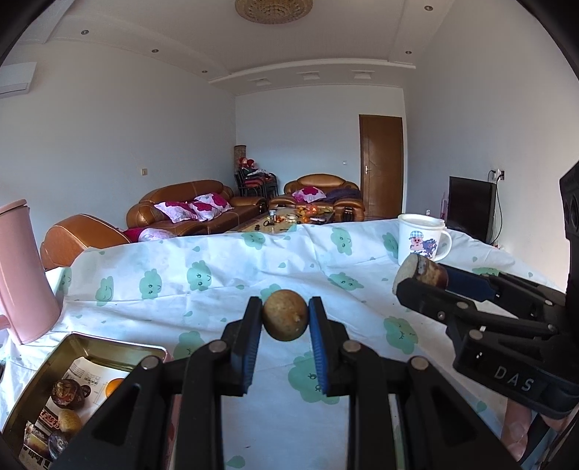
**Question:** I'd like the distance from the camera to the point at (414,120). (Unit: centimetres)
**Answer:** 318.2 cm

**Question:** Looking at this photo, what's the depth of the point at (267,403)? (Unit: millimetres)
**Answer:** 152 mm

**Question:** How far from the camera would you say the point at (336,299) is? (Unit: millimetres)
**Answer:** 299 mm

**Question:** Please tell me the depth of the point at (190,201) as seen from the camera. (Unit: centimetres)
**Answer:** 283.2 cm

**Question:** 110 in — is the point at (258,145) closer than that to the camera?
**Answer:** no

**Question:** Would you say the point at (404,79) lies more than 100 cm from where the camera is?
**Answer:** yes

